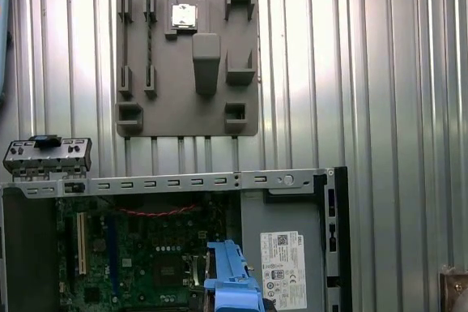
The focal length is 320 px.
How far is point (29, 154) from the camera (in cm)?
34.3
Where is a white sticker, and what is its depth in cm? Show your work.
Pixel: (282, 246)
Edges: (281, 231), (285, 309)
Apparent size = √((285 - 281)² + (309 - 231)²) = 78 px
Physical size ≈ 7.7 cm
Distance = focal length × physical size / apparent size = 320 × 7.7 / 78 = 31.6 cm
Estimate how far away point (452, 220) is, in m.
0.477
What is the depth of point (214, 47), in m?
0.330
